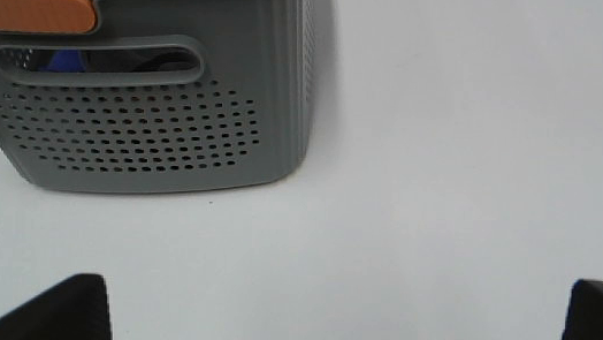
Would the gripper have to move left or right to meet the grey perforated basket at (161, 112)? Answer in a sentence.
That's left.

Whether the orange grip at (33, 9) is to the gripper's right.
no

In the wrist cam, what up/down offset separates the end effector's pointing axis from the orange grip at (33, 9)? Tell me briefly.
Looks like 0.04 m up.

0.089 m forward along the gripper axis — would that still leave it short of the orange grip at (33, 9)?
yes

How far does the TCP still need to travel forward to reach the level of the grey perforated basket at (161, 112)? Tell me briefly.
About 0.27 m along the axis.

